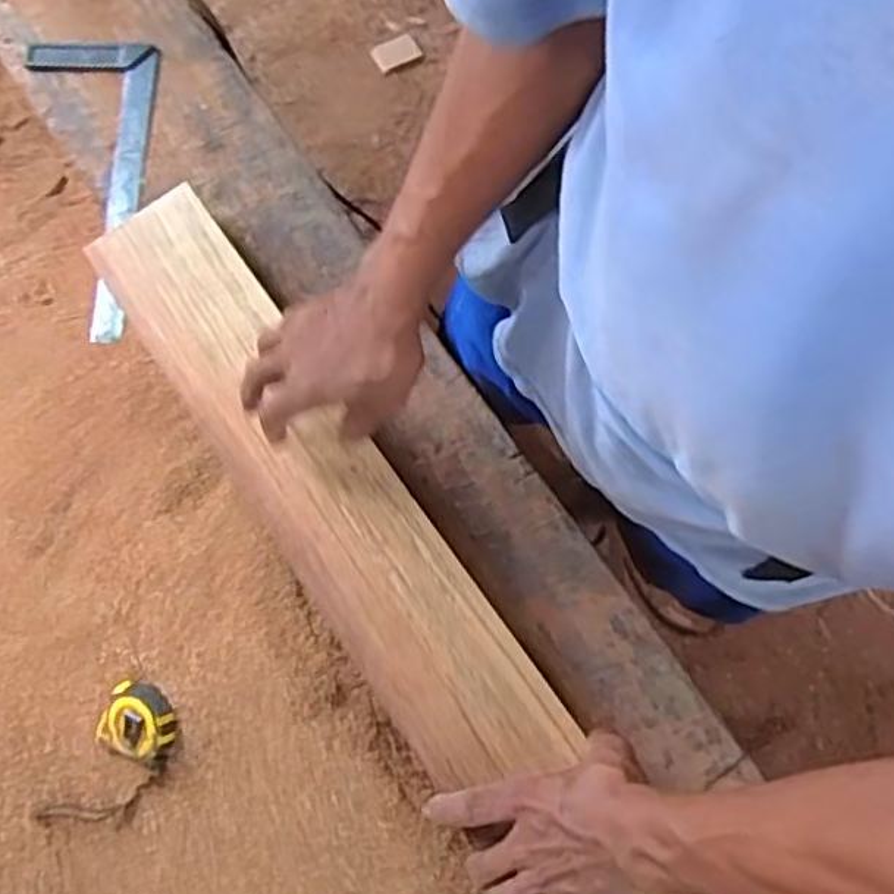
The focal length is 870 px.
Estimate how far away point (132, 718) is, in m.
0.764
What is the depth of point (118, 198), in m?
0.814
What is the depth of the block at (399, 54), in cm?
147.7
